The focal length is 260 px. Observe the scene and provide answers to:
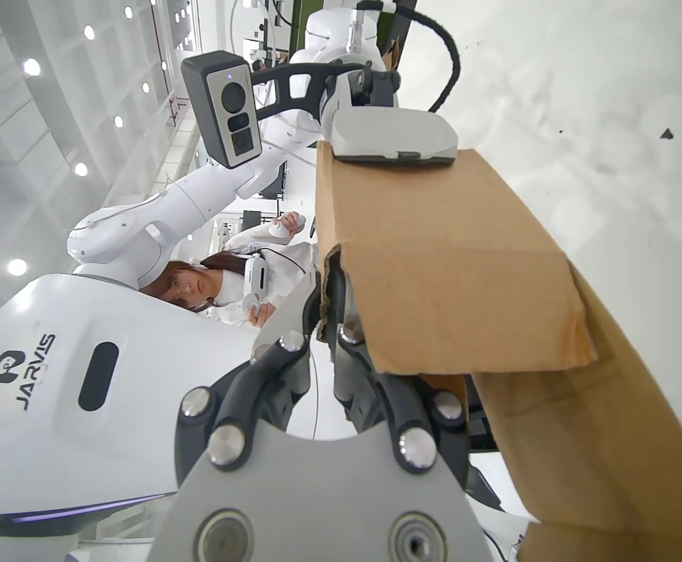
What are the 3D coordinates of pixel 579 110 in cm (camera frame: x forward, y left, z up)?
(19.8, -21.9, 14.2)

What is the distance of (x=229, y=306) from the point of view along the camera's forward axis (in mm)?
922

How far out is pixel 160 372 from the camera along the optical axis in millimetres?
293

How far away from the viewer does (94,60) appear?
3735mm

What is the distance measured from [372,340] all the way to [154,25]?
793.9 cm

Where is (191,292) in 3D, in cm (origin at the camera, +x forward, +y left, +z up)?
(84.3, 46.3, -6.9)

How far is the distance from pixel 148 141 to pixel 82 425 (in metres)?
6.917

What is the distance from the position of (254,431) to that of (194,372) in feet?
1.015

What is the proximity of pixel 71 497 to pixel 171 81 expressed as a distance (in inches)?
313.07

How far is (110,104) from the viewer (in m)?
4.213

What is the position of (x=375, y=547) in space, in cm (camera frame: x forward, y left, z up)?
(4.3, -0.9, -5.1)

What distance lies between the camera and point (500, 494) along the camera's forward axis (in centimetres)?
55.0

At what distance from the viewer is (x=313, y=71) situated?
7.83 inches

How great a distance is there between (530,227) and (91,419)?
37.7cm

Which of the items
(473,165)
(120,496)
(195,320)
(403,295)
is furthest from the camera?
(195,320)

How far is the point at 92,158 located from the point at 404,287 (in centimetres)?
589.9

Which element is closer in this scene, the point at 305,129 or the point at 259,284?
the point at 305,129

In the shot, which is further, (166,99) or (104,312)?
(166,99)

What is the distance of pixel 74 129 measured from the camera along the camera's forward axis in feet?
11.887

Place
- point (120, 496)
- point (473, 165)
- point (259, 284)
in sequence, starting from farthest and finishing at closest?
point (259, 284) > point (120, 496) > point (473, 165)

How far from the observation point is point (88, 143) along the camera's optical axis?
3.879 metres

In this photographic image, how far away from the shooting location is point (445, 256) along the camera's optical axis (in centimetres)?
7.9

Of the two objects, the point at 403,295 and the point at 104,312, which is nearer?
the point at 403,295
